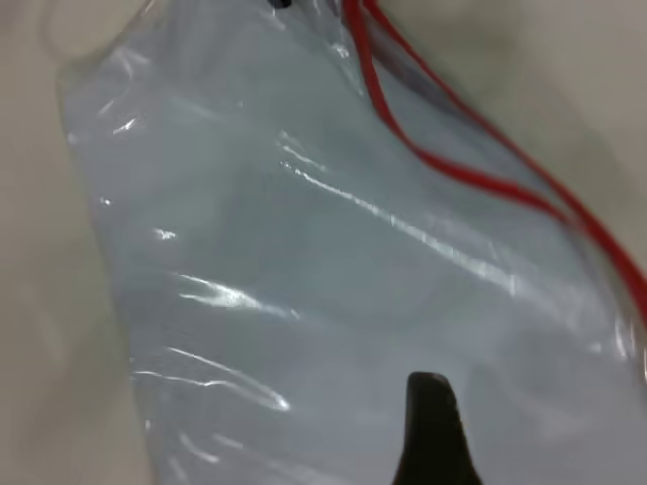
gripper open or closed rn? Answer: Looks open
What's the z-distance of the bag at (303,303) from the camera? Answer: Close to 11.5 inches.
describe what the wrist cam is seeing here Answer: A shiny, translucent plastic bag with a red edge strip lies on a pale surface, with dark gripper tips showing at the top and bottom of the frame.
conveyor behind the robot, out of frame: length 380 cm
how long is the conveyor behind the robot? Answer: 380 cm
